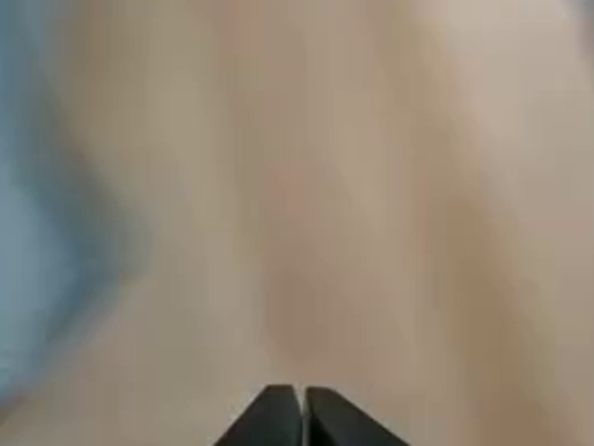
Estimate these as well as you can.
Say which is nearer to the lens: point (451, 244) or point (570, 119).
(A) point (451, 244)
(B) point (570, 119)
Answer: A
Of point (221, 353) and point (440, 374), which sits deeper in the scene?
(A) point (221, 353)
(B) point (440, 374)
Answer: B
what is distance of point (317, 349) to the camera
(A) 1.5in
(B) 2.4in
(C) 3.8in
(D) 6.1in
Answer: D
